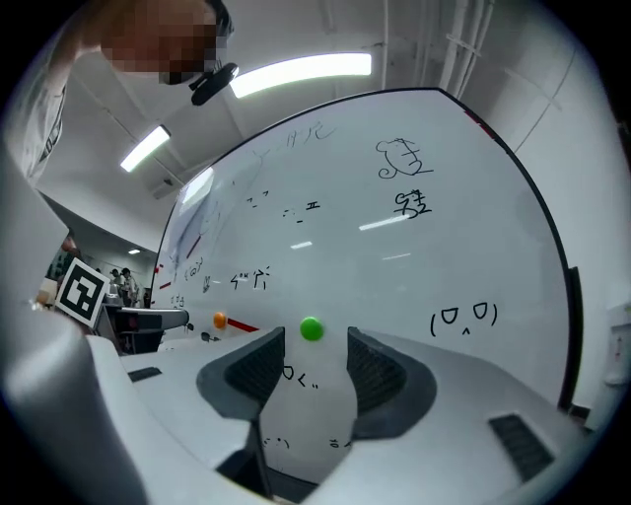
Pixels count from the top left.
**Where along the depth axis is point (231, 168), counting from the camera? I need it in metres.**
About 0.413 metres

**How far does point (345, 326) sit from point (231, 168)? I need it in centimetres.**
About 54.2 centimetres

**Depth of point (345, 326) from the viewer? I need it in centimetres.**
About 16.4 centimetres

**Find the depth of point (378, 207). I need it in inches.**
About 7.7 inches

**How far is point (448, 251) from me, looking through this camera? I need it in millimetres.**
About 145 millimetres

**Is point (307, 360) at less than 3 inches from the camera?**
Nope

